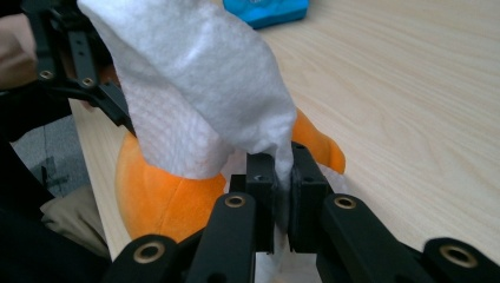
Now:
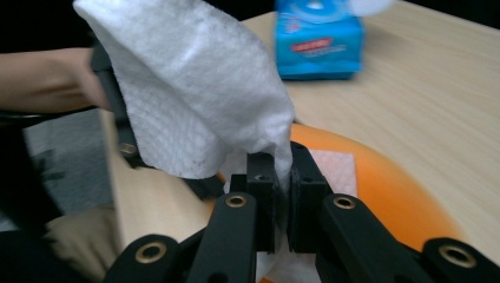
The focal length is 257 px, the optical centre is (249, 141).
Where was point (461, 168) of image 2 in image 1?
[407, 76]
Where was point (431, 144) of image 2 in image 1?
[378, 61]
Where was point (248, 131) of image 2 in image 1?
moved
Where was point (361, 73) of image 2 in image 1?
[313, 11]
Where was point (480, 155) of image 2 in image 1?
[425, 62]
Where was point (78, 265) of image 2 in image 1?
[70, 235]
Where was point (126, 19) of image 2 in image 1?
moved
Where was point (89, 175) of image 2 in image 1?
hidden
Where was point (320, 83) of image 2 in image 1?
[274, 28]
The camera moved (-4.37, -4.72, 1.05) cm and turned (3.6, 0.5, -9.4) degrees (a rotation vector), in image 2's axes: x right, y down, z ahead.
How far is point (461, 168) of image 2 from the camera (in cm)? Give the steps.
Match in image 1: (407, 76)
Lens distortion: small
Without the rotation = (407, 76) rotated by (-3.6, -0.5, 9.4) degrees = (409, 119)
Disparity in x = 409 - 461 = -52 px
Pixels from centre = 409 - 249 = 160 px
Depth = (focal length * move right - pixels from centre * move ahead) / disparity = (257 * (-4.37) - 160 * 1.05) / (-52) = (-1123.09 - 168) / (-52) = -1291.09 / (-52) = 24.8 cm
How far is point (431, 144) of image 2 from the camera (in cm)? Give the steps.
Match in image 1: (378, 61)
Lens distortion: small
Without the rotation = (378, 61) rotated by (-3.6, -0.5, 9.4) degrees = (383, 100)
Disparity in x = 383 - 431 = -48 px
Pixels from centre = 383 - 249 = 134 px
Depth = (focal length * move right - pixels from centre * move ahead) / disparity = (257 * (-4.37) - 134 * 1.05) / (-48) = (-1123.09 - 140.7) / (-48) = -1263.79 / (-48) = 26.3 cm
